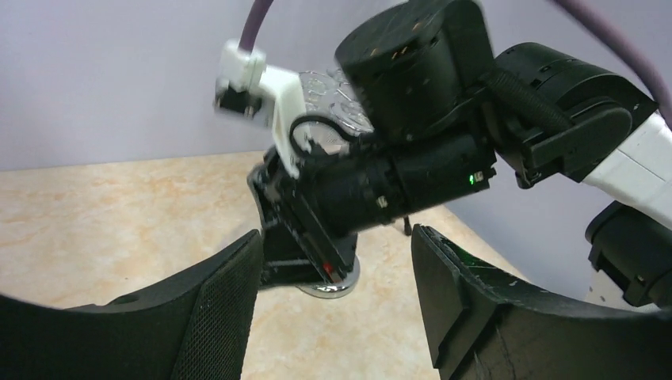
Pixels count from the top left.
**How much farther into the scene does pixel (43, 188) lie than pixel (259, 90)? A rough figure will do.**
Roughly 40cm.

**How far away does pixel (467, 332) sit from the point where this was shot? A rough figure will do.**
Roughly 9cm.

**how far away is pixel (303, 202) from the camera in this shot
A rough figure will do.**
Roughly 22cm.

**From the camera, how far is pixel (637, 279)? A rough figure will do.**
Roughly 33cm.

